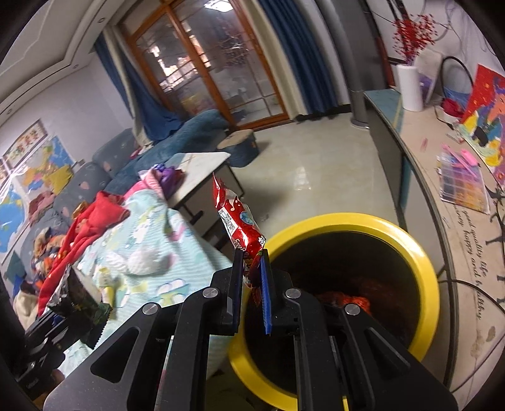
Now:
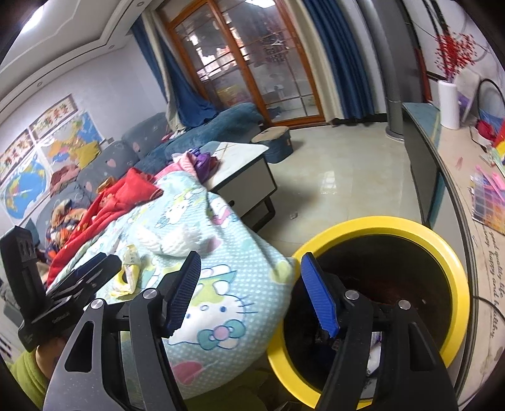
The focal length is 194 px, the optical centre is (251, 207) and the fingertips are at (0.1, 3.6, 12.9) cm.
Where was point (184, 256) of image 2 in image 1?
[146, 274]
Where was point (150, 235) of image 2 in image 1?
[117, 257]
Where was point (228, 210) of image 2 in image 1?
[183, 225]
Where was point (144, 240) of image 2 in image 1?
[113, 262]
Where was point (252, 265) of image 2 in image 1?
[202, 277]
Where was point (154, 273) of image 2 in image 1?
[125, 293]
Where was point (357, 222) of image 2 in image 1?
[310, 221]
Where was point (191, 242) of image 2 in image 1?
[150, 260]
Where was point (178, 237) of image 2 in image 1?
[138, 257]
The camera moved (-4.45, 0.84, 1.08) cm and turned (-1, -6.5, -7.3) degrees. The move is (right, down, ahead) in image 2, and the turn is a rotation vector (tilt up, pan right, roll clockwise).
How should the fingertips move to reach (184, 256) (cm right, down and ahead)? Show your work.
In image 1: (146, 274)
Lens distortion: too large to triangulate
Depth ≈ 25.9 cm
Right of the camera ≈ -9.4 cm
Down from the camera ≈ 6.9 cm
Offset = (right, down, depth) - fingertips = (-9.4, 6.9, 25.9) - (0.1, 3.6, 12.9) = (-9.5, 3.3, 13.0) cm
Between the fingers? no
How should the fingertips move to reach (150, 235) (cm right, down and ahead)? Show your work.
In image 1: (117, 257)
Lens distortion: too large to triangulate
Depth ≈ 28.8 cm
Right of the camera ≈ -16.7 cm
Down from the camera ≈ 4.6 cm
Offset = (right, down, depth) - fingertips = (-16.7, 4.6, 28.8) - (0.1, 3.6, 12.9) = (-16.8, 1.0, 15.9) cm
Between the fingers? no
